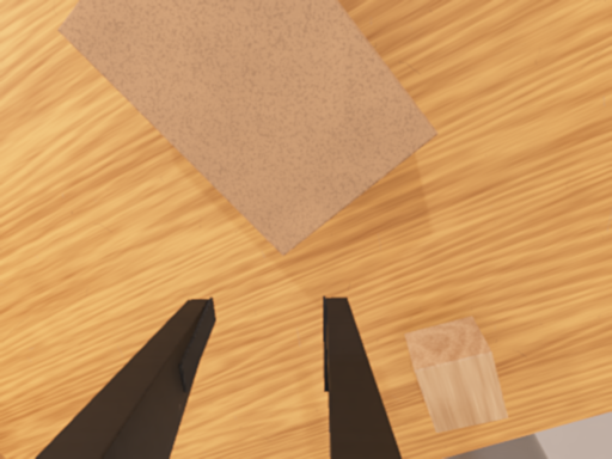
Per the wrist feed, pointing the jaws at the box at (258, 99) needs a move up.
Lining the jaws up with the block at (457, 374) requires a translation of 90 mm to the right and 86 mm down.
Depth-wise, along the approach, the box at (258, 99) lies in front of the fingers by 37 mm.
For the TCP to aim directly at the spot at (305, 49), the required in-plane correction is 10 mm to the right and 71 mm up.
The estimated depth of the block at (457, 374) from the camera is 210 mm.
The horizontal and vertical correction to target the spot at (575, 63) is 129 mm to the right and 67 mm up.
